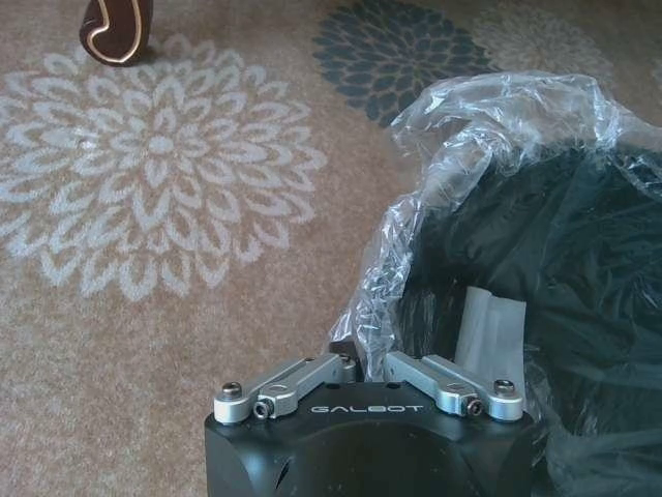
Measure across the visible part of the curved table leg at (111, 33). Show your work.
Actual size ≈ 9.1 cm
Edges: (80, 33), (148, 33)
Size in the image = 148 - 80 = 68 px
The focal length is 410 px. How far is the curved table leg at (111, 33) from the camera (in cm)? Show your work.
Distance = focal length · actual size / size in the image = 410 · 9.1 / 68 = 54.9 cm
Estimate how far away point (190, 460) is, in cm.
39.8
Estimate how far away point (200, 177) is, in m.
0.543
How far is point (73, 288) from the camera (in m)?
0.444
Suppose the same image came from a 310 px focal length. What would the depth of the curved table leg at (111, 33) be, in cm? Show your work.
Distance = focal length · actual size / size in the image = 310 · 9.1 / 68 = 41.5 cm
